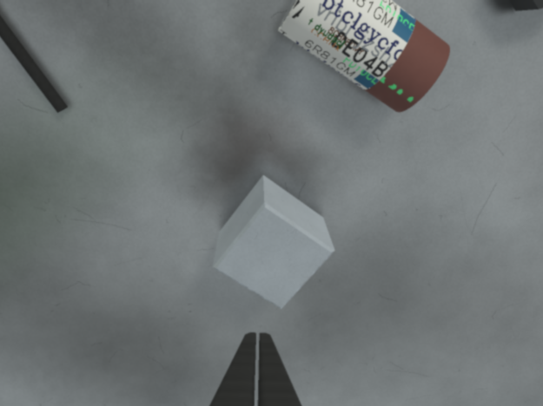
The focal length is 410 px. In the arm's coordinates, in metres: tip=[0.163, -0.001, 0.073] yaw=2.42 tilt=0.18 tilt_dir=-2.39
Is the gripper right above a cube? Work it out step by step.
Cube: at (272, 243)
Going straight down, the gripper lands at: (257, 278)
Gap right in the picture ≈ 0.004 m
Gap up in the picture ≈ 0.015 m
Picture right, in the arm's axes = (cos(yaw), sin(yaw)) = (cos(2.42), sin(2.42)) = (-0.751, 0.661)
Picture up, in the arm's axes = (-sin(yaw), cos(yaw)) = (-0.661, -0.751)
Move = gap right · picture right + gap up · picture up = 0.004 · (-0.751, 0.661) + 0.015 · (-0.661, -0.751) = (-0.013, -0.009) m
New position = tip + move = (0.163, -0.001) + (-0.013, -0.009) = (0.150, -0.010) m
Distance to move = √((-0.013)² + (-0.009)²) = 0.016 m
Lined up (within 0.02 m)? 0.016 < 0.02, so yes
